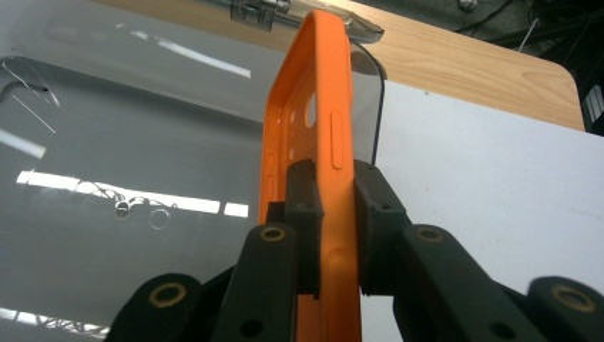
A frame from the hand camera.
Length of the straight line joining the spot at pixel x=302, y=208 and the orange phone case located at x=321, y=128? I need it in centimeters. A rough figure will do. Answer in a sentence. Answer: A straight line from the spot at pixel x=302, y=208 to the orange phone case located at x=321, y=128 would be 3 cm long.
Less than 16 cm between the lens and the spot at pixel x=517, y=238? (yes/no) Answer: no
